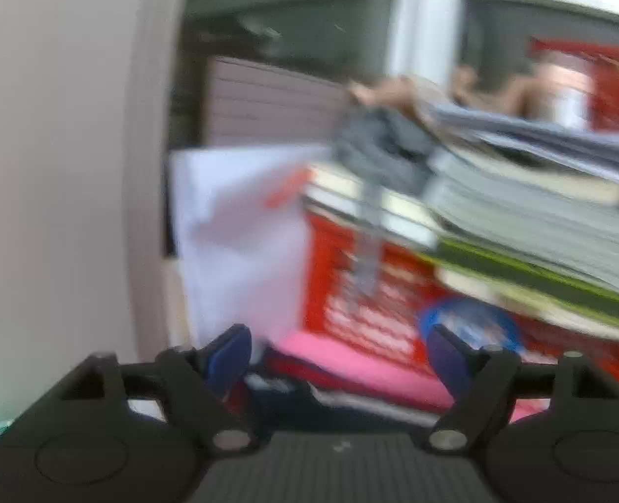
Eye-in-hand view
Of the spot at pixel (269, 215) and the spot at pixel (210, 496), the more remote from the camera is the spot at pixel (269, 215).
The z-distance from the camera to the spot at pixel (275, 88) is 31.2 cm.
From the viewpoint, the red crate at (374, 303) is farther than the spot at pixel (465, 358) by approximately 28.0 cm.
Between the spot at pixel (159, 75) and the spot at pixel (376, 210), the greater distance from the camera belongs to the spot at pixel (376, 210).
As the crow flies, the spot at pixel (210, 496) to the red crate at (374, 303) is 34.3 cm.
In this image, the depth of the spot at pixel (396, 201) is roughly 32.1 cm.
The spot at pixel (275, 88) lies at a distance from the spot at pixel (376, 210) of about 14.6 cm.
